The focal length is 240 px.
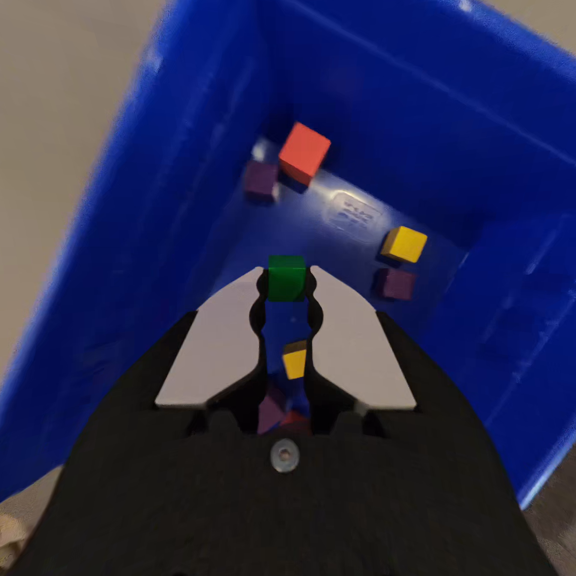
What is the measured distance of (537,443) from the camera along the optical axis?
105 mm

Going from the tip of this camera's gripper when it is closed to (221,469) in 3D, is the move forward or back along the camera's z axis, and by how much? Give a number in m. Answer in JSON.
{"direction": "back", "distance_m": 0.096}

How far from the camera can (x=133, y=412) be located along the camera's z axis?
60mm

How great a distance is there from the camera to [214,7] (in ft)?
0.31

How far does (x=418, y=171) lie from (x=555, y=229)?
0.268 ft

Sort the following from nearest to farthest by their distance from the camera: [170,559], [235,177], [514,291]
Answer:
[170,559] → [514,291] → [235,177]

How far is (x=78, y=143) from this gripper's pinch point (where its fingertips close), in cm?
19.5

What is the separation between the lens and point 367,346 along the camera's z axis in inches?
3.11

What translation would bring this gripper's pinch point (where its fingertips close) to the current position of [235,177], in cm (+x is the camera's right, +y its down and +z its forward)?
(-3.8, -7.0, 3.1)

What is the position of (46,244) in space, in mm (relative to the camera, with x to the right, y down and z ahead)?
(-195, -36, 195)

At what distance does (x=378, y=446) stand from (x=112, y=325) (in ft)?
0.47

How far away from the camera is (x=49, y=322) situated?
0.10 metres

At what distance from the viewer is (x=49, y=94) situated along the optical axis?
0.18m

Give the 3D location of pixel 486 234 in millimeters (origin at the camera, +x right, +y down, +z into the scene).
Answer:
(147, -40, 179)

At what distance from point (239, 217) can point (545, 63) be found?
0.17 metres

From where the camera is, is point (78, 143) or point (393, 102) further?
point (78, 143)

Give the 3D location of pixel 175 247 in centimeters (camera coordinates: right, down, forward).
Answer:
(-7.1, -2.5, 15.3)

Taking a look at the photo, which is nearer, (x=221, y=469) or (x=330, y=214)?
(x=221, y=469)

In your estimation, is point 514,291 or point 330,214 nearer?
point 514,291

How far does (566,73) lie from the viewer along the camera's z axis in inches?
3.30

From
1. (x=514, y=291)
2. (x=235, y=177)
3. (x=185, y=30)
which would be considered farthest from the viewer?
(x=235, y=177)

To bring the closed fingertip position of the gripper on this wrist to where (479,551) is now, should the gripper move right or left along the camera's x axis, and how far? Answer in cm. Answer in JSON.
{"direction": "right", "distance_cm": 3.1}

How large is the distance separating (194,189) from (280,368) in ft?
0.48

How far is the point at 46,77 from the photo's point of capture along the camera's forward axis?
0.18 metres

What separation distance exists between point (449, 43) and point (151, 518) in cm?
16.4

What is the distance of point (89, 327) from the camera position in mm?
120

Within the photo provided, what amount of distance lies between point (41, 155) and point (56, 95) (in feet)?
0.15
